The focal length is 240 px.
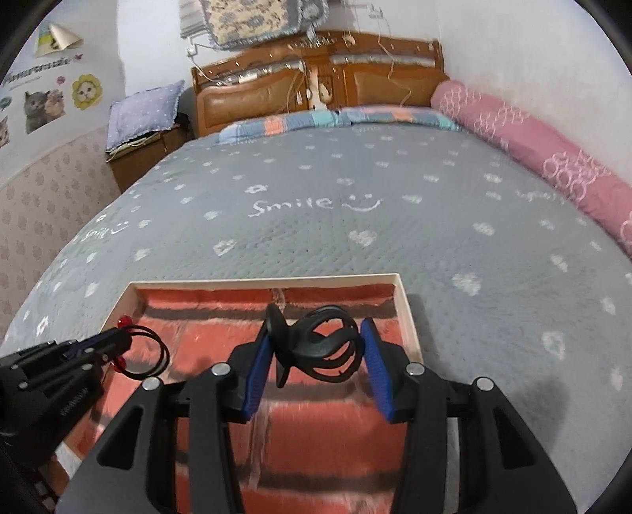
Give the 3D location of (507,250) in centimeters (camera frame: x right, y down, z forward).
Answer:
(28.4, -1.4, 27.9)

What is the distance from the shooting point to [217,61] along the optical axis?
120.3cm

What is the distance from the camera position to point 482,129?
31.90 inches

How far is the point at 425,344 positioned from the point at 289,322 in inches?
5.24

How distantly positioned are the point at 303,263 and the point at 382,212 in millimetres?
174

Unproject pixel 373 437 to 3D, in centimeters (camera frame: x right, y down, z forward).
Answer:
(4.2, 13.2, 14.1)

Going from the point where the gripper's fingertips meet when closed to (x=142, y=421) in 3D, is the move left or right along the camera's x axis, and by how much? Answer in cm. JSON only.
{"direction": "left", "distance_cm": 4.8}

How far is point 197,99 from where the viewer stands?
130.0 cm

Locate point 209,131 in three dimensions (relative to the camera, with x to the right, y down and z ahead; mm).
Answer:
(-732, -875, 1389)

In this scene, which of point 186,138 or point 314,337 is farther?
point 186,138

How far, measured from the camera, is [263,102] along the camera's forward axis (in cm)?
129.9

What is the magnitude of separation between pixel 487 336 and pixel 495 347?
1.6 centimetres

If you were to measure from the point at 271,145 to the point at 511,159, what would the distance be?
3.121 feet

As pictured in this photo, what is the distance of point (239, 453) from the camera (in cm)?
13.6

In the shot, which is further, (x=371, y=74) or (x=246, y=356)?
(x=371, y=74)

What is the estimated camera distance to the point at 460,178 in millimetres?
489

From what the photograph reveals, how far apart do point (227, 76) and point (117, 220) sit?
4.595 ft

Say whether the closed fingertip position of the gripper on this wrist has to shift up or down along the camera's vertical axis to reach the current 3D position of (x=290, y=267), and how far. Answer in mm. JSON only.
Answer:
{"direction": "up", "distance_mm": 27}

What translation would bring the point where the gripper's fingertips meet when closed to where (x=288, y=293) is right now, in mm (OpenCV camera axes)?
(-31, -2, 119)

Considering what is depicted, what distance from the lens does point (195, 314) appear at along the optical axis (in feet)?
0.82

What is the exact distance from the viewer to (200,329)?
0.767 ft

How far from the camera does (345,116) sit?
1081 mm

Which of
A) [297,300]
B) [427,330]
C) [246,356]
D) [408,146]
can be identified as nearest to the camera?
[246,356]

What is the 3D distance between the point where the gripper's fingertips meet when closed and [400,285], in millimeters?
112

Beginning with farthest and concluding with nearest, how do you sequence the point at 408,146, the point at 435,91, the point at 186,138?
the point at 186,138, the point at 435,91, the point at 408,146

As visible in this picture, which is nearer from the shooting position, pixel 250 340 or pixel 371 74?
pixel 250 340

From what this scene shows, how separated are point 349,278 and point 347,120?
3.622 ft
